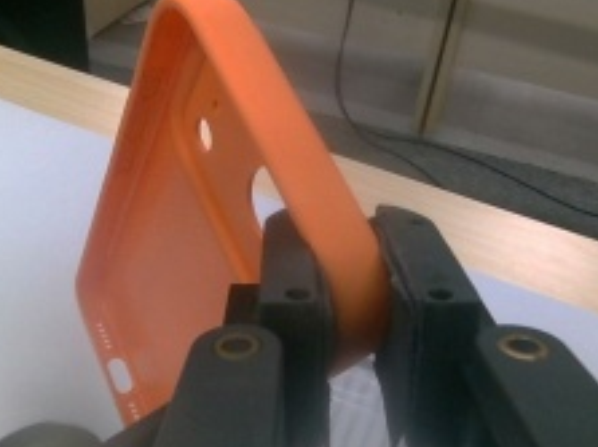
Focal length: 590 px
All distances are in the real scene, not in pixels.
1. What is the direct line distance between point x=325, y=97 and point x=459, y=159? Tell me briefly.
The straight-line distance between point x=325, y=97 and point x=459, y=159 is 1.4 feet.
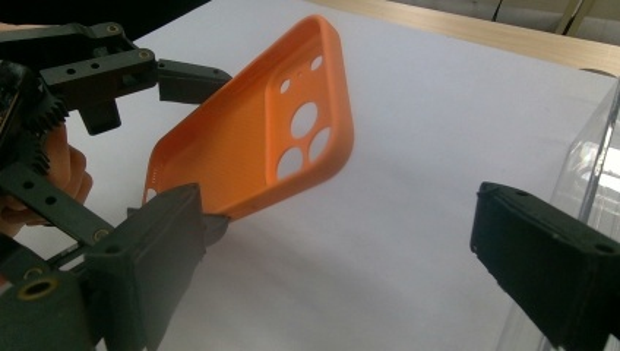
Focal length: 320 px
2. What is the direct line distance between point x=66, y=62 and point x=385, y=98? Tell me briefly.
The straight-line distance between point x=66, y=62 and point x=385, y=98 is 0.9 feet.
